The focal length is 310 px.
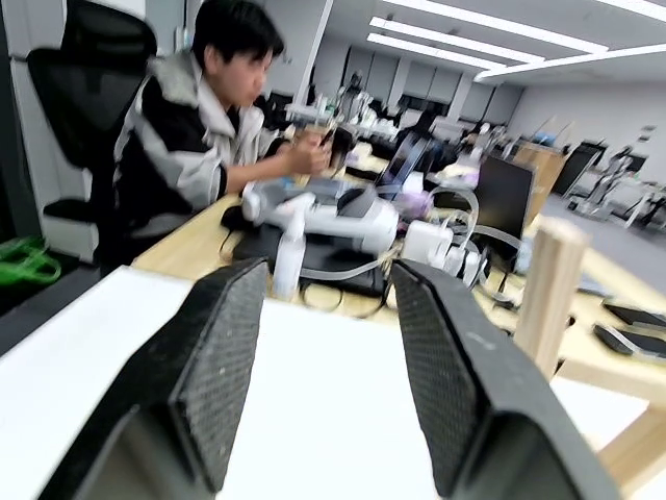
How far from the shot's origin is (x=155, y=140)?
0.759 metres

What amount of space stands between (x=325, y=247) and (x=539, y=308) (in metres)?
0.410

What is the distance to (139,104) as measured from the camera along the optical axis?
762mm

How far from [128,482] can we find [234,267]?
0.161 feet

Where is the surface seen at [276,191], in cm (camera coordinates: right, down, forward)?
(-11.5, -14.2, 66.1)

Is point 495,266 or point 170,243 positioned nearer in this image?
point 170,243

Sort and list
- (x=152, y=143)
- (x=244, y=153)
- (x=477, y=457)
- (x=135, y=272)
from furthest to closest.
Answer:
(x=244, y=153) → (x=152, y=143) → (x=135, y=272) → (x=477, y=457)

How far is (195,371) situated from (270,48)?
3.198 feet

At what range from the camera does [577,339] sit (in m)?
0.560

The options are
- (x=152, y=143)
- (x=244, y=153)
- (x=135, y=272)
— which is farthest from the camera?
(x=244, y=153)

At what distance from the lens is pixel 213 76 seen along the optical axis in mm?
845

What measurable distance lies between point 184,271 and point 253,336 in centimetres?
44.7

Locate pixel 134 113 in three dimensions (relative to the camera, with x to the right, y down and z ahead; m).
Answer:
(-0.484, -0.358, 0.780)

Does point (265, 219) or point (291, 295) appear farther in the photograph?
point (265, 219)

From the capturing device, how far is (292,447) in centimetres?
27.9

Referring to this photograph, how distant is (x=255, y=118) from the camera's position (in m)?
1.046

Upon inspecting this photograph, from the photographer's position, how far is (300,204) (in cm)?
65.4

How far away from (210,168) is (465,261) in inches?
24.70

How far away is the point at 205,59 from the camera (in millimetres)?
827

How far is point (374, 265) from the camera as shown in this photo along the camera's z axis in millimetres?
578

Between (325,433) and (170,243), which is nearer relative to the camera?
(325,433)

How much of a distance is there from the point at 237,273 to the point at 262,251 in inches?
18.71

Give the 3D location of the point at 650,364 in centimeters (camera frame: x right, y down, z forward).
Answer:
(54.8, 18.1, 53.4)
